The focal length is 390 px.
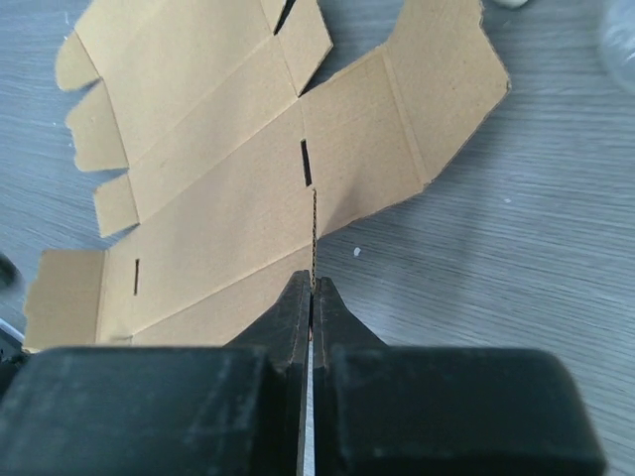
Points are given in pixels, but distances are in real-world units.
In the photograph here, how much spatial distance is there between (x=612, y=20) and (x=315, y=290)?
0.528ft

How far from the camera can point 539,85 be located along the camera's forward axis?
0.566 feet

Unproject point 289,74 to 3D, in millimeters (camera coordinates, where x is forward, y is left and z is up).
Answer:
(231, 18, 97)

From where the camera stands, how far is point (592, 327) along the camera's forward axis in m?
0.165

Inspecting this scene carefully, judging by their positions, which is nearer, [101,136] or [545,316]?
[545,316]

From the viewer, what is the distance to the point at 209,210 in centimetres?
26.0

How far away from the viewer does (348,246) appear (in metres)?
0.223

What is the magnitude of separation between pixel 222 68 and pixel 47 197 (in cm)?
25.9

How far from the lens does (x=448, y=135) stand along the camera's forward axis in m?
0.149

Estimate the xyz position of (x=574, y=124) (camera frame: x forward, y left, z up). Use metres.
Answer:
(0.166, -0.111, 0.049)

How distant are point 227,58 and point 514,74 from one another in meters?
0.178

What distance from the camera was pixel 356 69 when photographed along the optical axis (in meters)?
0.201

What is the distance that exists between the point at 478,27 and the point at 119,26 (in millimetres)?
300

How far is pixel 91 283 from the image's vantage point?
1.023 ft

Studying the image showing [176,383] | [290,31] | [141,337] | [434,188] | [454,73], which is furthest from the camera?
[141,337]

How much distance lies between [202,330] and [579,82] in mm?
236

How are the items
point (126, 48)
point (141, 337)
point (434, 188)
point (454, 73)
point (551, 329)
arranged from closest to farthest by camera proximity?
point (454, 73) → point (551, 329) → point (434, 188) → point (141, 337) → point (126, 48)

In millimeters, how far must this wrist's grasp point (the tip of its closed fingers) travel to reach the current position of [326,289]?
23

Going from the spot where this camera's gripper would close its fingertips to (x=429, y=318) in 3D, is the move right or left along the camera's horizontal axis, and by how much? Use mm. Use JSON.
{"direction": "right", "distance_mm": 60}

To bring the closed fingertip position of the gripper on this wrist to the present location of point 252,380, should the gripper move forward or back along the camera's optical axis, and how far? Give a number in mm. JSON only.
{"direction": "back", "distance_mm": 112}

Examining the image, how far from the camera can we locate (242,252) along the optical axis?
23.6cm

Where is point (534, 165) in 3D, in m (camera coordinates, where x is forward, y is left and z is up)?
(0.175, -0.098, 0.033)

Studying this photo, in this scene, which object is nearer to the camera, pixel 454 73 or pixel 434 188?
pixel 454 73

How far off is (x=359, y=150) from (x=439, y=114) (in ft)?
0.150

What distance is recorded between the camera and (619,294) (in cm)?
16.0

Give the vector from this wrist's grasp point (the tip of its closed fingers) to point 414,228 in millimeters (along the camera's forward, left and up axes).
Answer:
(54, -53, 23)

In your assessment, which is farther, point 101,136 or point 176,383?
point 101,136
